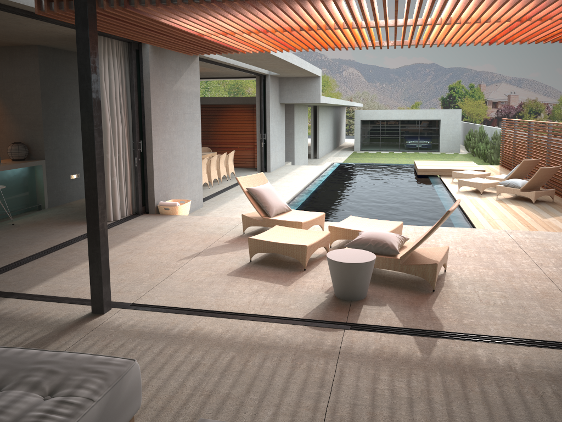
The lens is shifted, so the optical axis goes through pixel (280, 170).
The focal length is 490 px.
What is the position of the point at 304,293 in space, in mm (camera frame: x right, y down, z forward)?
(235, 1209, 4778)

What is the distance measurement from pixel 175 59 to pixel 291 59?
3.85 m

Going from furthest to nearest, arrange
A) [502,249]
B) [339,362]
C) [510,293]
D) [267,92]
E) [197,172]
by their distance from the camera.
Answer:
[267,92], [197,172], [502,249], [510,293], [339,362]

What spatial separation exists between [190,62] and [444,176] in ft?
29.8

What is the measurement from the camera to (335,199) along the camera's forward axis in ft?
37.7

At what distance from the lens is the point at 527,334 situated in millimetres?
3872

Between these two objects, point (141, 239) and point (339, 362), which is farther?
point (141, 239)

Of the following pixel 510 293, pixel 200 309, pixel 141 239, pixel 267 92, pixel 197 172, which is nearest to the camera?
pixel 200 309

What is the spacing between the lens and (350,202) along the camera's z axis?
11097mm

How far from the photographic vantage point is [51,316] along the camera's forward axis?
4.22 metres

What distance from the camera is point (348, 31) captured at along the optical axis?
22.8 feet

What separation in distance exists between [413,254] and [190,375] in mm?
2918

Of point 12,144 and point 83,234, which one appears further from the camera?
point 12,144

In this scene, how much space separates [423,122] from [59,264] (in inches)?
1141

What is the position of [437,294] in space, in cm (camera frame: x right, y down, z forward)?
(153, 121, 472)

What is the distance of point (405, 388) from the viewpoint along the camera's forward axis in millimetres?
3100

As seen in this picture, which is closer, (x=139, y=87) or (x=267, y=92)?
(x=139, y=87)

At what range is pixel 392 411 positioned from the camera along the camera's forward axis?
2857 millimetres

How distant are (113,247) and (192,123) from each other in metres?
4.12

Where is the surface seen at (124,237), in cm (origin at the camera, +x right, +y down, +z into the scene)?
(-224, 96, 696)

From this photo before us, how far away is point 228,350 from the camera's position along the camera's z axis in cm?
361

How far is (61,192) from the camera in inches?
367

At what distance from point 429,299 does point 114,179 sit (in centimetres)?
534
